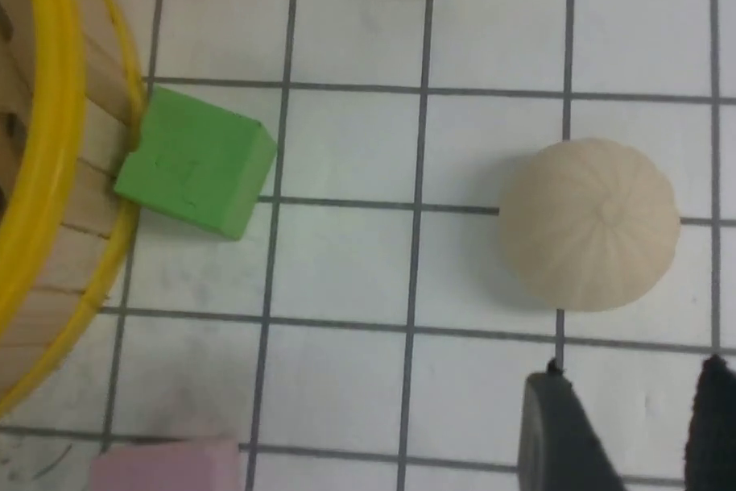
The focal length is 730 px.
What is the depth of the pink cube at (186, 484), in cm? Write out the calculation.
True size ~ 4.4 cm
Endpoints: (89, 484), (239, 484)
Size in the image = 239 - 89 = 150 px
Distance from the camera = focal length * true size / size in the image = 730 * 4.4 / 150 = 21.4 cm
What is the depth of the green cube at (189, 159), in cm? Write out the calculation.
True size ~ 4.2 cm
Endpoints: (140, 141), (262, 187)
Size in the image = sqrt((262 - 140)**2 + (187 - 141)**2) = 130 px
Distance from the camera = focal length * true size / size in the image = 730 * 4.2 / 130 = 23.6 cm
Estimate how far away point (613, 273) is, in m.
0.21
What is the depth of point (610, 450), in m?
0.23
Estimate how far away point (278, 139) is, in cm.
25.5
